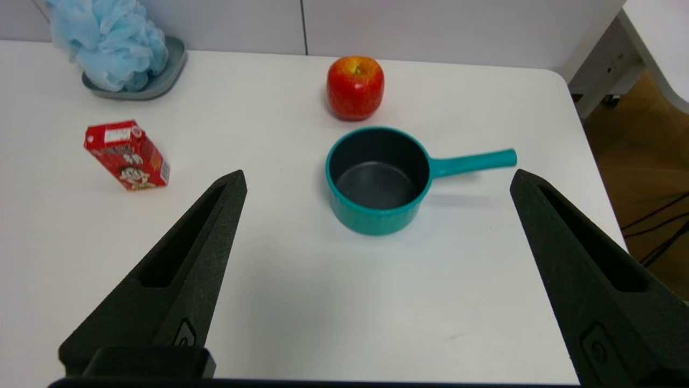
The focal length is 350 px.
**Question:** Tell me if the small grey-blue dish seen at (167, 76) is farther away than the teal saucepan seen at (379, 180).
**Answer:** yep

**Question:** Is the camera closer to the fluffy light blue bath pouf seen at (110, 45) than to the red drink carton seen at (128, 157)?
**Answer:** nope

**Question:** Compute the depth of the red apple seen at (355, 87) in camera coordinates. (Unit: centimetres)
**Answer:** 44.1 cm from the camera.

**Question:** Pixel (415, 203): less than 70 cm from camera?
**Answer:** yep

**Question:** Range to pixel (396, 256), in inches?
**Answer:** Somewhere near 15.2 in.

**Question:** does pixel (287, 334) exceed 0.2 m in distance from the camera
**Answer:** yep

